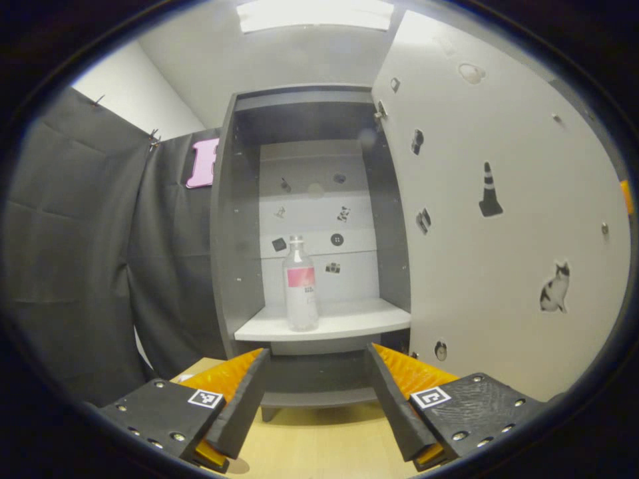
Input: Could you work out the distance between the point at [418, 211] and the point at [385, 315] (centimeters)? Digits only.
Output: 33.7
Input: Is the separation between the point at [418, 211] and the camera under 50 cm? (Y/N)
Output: Y
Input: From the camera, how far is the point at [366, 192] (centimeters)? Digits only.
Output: 89.7
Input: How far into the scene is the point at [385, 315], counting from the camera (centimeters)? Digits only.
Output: 54.2
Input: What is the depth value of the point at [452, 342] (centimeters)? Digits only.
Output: 25.4
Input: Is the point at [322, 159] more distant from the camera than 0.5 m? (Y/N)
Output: Y
